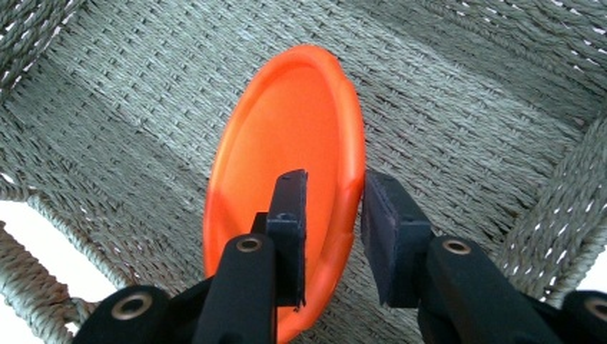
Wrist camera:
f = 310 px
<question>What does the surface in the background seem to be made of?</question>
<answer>It seems to be made of woven grey-green cord or wicker.</answer>
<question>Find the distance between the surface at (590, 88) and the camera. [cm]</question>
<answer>It's roughly 19.5 centimeters from the lens.</answer>
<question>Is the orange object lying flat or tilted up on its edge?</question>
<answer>Tilted up on its edge</answer>
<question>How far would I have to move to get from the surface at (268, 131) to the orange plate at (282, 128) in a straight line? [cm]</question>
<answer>My estimate is 1.3 centimeters.</answer>
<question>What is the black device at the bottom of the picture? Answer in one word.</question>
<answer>Gripper</answer>
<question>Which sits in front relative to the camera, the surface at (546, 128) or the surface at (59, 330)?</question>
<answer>Pretty sure it's the surface at (59, 330).</answer>
